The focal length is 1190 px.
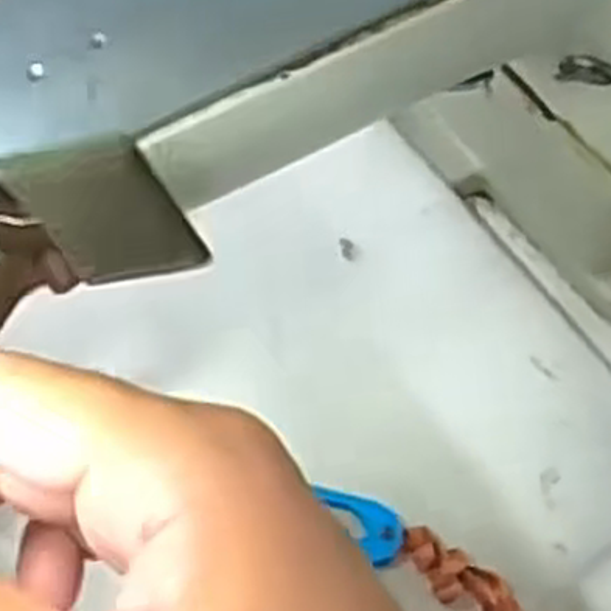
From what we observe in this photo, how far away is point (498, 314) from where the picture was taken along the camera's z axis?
14.73 inches

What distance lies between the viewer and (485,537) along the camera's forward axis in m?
0.34

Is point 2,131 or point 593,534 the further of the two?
point 593,534

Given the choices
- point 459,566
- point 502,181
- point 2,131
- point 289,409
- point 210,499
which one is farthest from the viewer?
point 502,181

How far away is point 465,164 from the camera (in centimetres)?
41.4

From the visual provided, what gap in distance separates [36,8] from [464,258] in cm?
17.9

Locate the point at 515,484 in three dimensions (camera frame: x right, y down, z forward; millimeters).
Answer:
(60, 51, 349)

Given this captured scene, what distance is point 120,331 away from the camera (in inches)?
14.39

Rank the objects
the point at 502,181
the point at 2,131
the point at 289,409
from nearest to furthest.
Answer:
the point at 2,131 < the point at 289,409 < the point at 502,181

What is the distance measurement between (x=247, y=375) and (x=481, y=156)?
0.12 metres

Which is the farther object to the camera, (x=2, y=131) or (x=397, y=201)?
(x=397, y=201)

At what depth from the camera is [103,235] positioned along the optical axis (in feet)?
0.72

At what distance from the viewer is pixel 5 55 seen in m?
0.24

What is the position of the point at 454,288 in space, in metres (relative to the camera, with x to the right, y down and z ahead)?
(0.047, -0.006, 0.378)

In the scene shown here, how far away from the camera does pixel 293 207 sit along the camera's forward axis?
1.267ft

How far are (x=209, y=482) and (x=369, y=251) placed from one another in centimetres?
20.0

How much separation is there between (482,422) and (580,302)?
7.3cm

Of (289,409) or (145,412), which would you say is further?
(289,409)

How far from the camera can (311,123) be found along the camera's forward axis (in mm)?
272

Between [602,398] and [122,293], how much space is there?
5.88 inches

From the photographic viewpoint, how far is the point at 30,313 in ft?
1.17

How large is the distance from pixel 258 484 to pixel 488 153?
0.25m

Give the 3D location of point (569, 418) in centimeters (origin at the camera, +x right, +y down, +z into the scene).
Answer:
(7.8, 3.3, 35.8)
